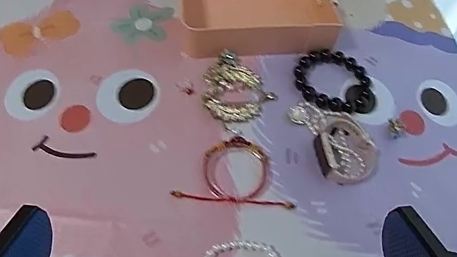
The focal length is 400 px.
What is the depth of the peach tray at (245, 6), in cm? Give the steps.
Physical size ≈ 18.4 cm
Edge pixels: (181, 9), (331, 3)
Apparent size = √((331 − 181)² + (9 − 3)²) = 150 px
Distance from the camera = focal length × physical size ÷ apparent size = 400 × 18.4 ÷ 150 = 49.1 cm
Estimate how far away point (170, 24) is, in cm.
48.2
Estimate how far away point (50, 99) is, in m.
0.413
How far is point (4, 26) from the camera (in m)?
0.476
